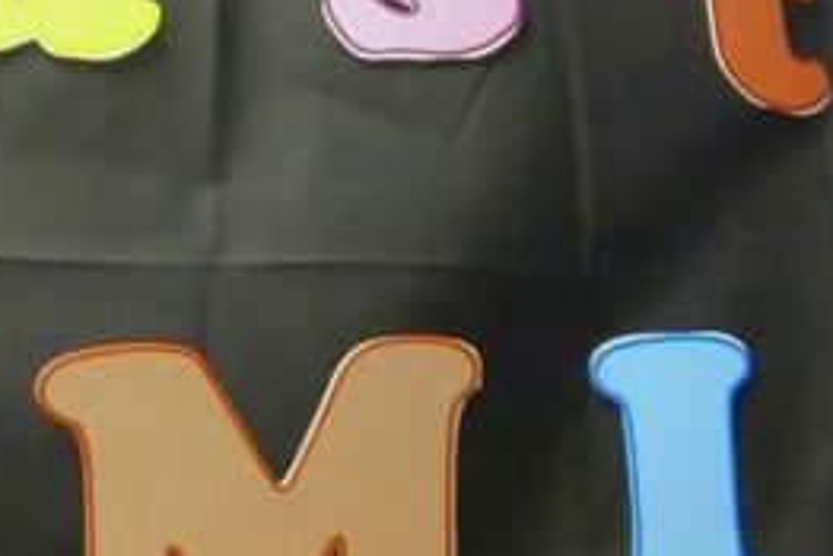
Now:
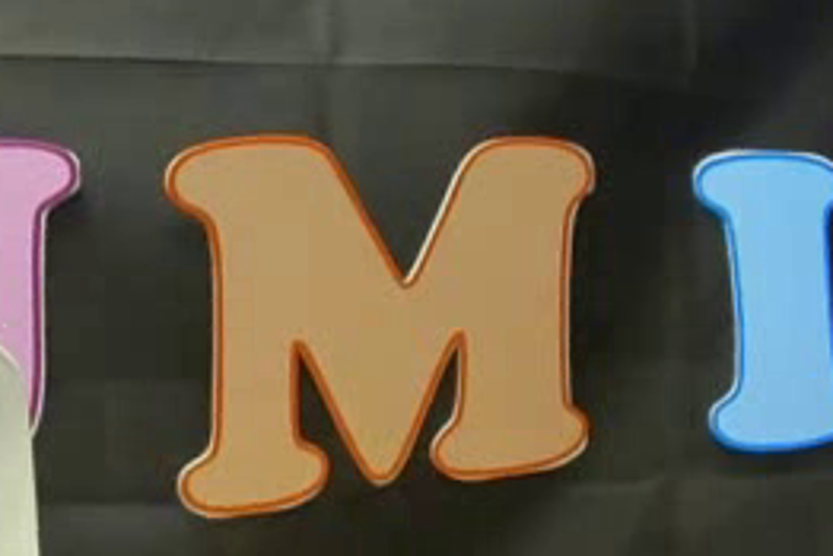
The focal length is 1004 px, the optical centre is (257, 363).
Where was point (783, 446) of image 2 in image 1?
out of view
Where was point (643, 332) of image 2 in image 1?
[536, 523]
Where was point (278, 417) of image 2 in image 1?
out of view
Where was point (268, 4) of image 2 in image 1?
[155, 200]
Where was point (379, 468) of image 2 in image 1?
out of view
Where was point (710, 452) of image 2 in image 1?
out of view
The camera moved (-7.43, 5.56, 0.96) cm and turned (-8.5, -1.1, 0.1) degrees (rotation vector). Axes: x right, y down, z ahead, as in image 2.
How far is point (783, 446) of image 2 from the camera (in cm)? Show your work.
Match in image 1: out of view, so can't triangulate
Estimated depth ≈ 72.8 cm
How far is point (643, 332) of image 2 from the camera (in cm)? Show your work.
Match in image 1: (536, 523)
Lens distortion: too large to triangulate
Estimated depth ≈ 72.8 cm
